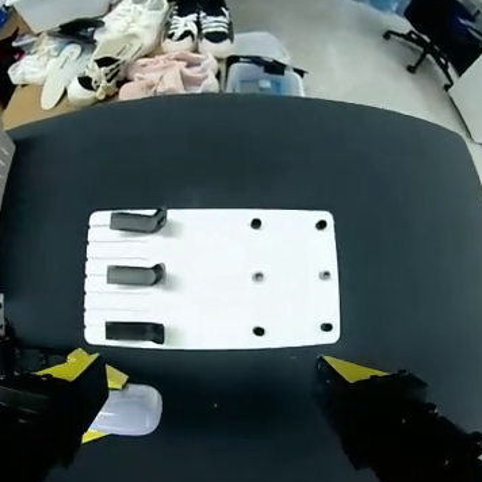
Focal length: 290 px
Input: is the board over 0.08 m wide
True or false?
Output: true
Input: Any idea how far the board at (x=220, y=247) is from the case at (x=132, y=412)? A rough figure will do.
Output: 0.21 m
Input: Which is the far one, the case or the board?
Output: the board
